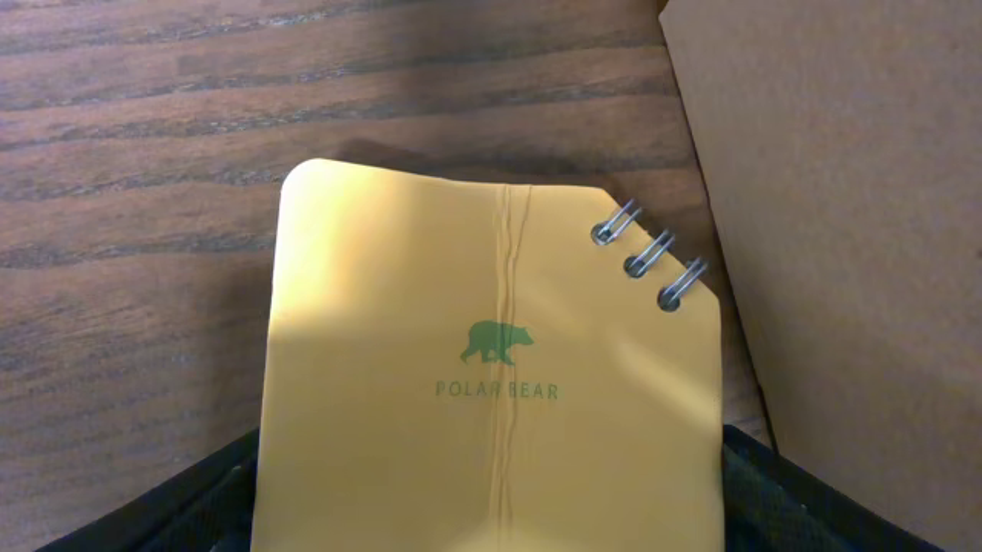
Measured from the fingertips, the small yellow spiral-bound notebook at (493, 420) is 1.8 cm away.
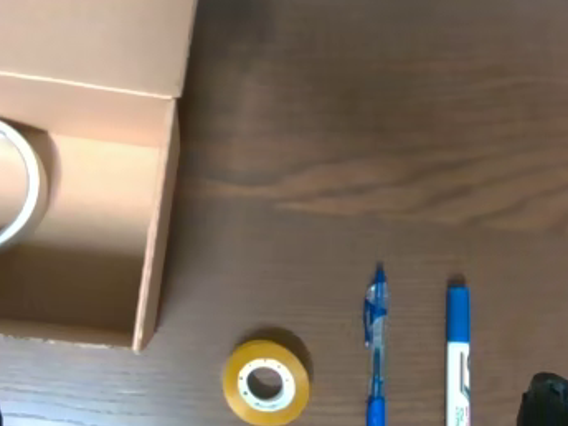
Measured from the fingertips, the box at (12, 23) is 27.1 cm away.
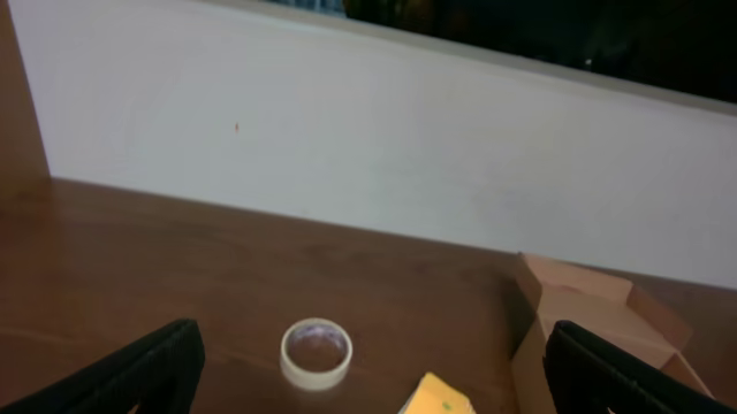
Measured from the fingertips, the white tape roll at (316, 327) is 44.5 cm away.
